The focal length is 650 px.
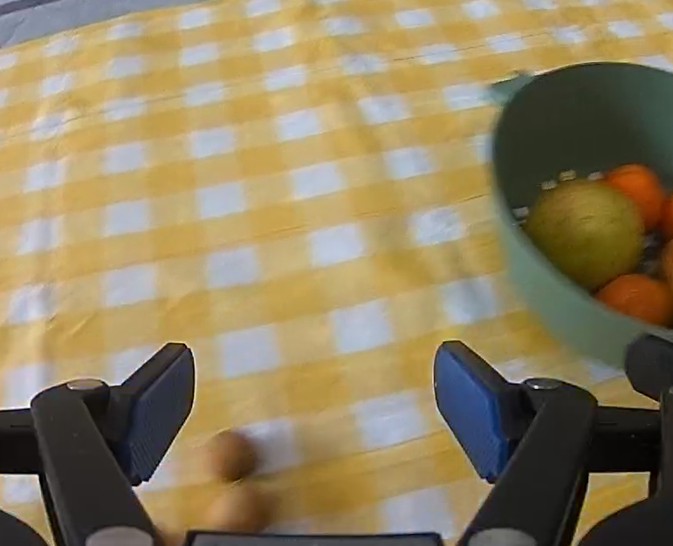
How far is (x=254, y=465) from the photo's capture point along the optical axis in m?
0.311

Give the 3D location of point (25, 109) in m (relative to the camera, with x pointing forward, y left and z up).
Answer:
(0.480, 0.256, 0.130)

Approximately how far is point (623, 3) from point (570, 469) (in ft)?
1.979

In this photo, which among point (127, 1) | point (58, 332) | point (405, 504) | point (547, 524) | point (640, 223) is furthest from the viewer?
point (127, 1)

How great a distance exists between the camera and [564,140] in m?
0.384

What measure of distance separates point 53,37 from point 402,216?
0.390 metres

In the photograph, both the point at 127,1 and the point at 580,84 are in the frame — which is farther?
the point at 127,1

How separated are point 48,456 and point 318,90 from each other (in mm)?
431

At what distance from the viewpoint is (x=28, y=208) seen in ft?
1.366

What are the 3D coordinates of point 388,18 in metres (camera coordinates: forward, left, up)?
(0.533, -0.047, 0.219)

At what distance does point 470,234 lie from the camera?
0.391 meters

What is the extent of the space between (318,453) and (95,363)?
0.440ft

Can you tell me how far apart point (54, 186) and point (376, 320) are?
24.6cm

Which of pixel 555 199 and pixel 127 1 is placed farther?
pixel 127 1

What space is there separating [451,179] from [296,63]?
0.170m

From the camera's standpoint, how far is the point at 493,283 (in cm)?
36.9

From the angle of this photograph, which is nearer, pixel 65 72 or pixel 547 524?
pixel 547 524

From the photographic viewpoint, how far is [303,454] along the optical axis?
1.032 feet

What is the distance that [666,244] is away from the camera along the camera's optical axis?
1.101 feet

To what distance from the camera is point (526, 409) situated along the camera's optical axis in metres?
0.107

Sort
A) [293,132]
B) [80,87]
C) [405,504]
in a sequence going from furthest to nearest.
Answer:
1. [80,87]
2. [293,132]
3. [405,504]

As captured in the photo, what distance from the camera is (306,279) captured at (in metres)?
0.376

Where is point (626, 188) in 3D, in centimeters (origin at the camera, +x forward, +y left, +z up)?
(35.8, -17.3, 4.7)
